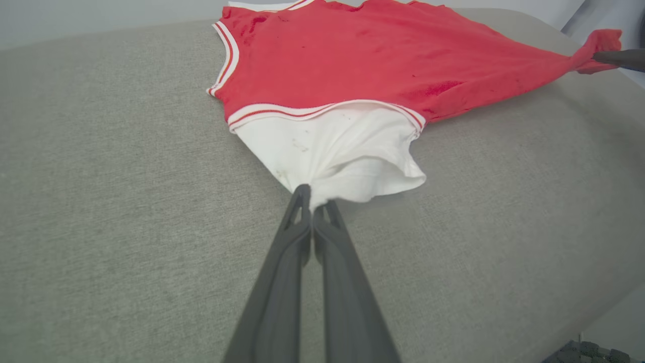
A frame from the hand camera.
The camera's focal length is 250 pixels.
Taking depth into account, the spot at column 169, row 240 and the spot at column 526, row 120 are 36.2 centimetres apart.
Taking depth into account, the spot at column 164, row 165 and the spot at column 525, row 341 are 29.5 centimetres apart.
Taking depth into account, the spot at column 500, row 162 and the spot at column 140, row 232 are 31.0 centimetres apart.
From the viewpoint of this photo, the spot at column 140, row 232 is 16.6 centimetres away.
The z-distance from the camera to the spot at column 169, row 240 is 16.6 centimetres.
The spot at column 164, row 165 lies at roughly 19.5 centimetres from the camera.
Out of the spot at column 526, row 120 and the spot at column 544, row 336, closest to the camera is the spot at column 544, row 336.
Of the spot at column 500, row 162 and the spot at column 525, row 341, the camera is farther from the spot at column 500, row 162.
